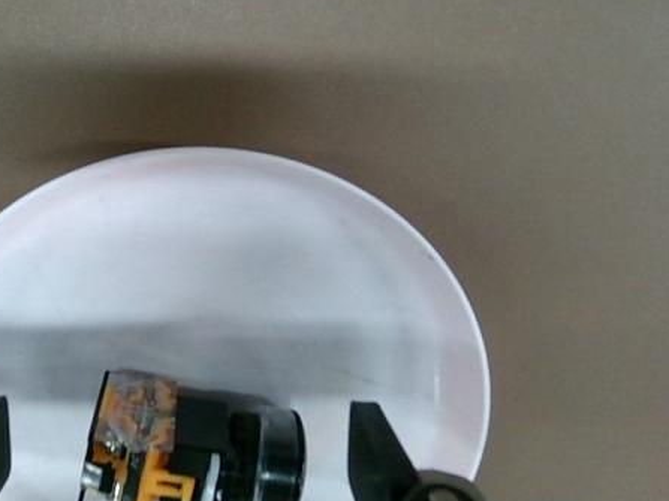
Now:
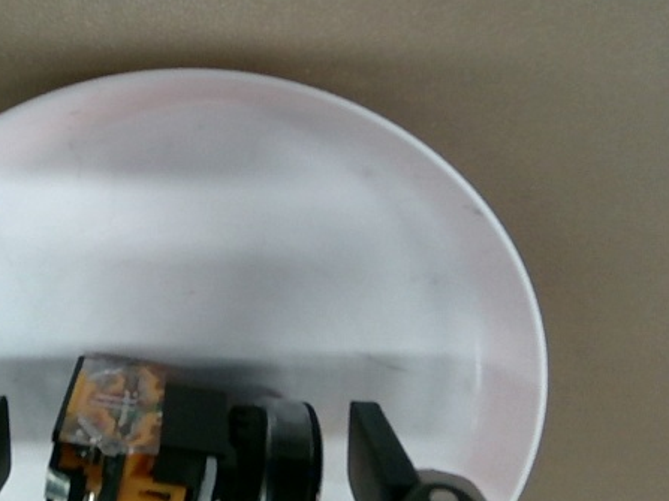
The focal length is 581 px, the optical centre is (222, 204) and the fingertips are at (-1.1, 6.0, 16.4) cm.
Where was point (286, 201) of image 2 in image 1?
[276, 245]
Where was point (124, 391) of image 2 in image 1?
[144, 400]
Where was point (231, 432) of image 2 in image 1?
[231, 434]
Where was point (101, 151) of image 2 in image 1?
[125, 204]
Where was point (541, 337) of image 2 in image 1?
[484, 359]
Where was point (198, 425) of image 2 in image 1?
[204, 428]
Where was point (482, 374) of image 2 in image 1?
[440, 387]
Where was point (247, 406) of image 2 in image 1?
[244, 413]
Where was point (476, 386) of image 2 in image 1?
[435, 396]
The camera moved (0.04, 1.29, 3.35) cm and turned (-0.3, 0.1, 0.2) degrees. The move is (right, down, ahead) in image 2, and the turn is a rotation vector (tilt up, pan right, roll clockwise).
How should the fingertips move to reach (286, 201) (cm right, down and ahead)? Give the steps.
In image 1: (276, 245)
Lens distortion: small
Corrected for the turn = (276, 245) rotated by (0.3, -0.1, -0.2) degrees = (275, 242)
Parallax in y = 242 − 201 = 41 px
Pixels from centre = 242 − 204 = 38 px
Depth = (focal length × move down − pixels from centre × move ahead) / parallax = (581 × 1.29 − 38 × 3.35) / 41 = (749.49 − 127.3) / 41 = 622.19 / 41 = 15.2 cm
Right of the camera = (x − centre x) × depth / focal length = (286 − 222) × 15.2 / 581 = 1.7 cm
Down from the camera = (y − centre y) × depth / focal length = (201 − 204) × 15.2 / 581 = -0.1 cm
From the fingertips = (right, down, depth) − fingertips = (1.7, -0.1, 15.2) − (-1.1, 6.0, 16.4) = (2.8, -6.1, -1.2) cm
Would closing now pinch that exact spot? no
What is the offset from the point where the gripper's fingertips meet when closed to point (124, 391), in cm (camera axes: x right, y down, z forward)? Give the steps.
In image 1: (144, 400)
Lens distortion: small
Corrected for the turn = (144, 400) rotated by (0.3, -0.1, -0.2) degrees = (144, 397)
Parallax in x = 144 − 124 = 20 px
Pixels from centre = 144 − 222 = -78 px
Depth = (focal length × move right − pixels from centre × move ahead) / parallax = (581 × 0.04 − (-78) × 3.35) / 20 = (23.24 − (-261.3)) / 20 = 284.54 / 20 = 14.2 cm
Right of the camera = (x − centre x) × depth / focal length = (124 − 222) × 14.2 / 581 = -2.4 cm
Down from the camera = (y − centre y) × depth / focal length = (391 − 204) × 14.2 / 581 = 4.6 cm
From the fingertips = (right, down, depth) − fingertips = (-2.4, 4.6, 14.2) − (-1.1, 6.0, 16.4) = (-1.3, -1.4, -2.2) cm
Would closing now pinch that exact spot? maybe
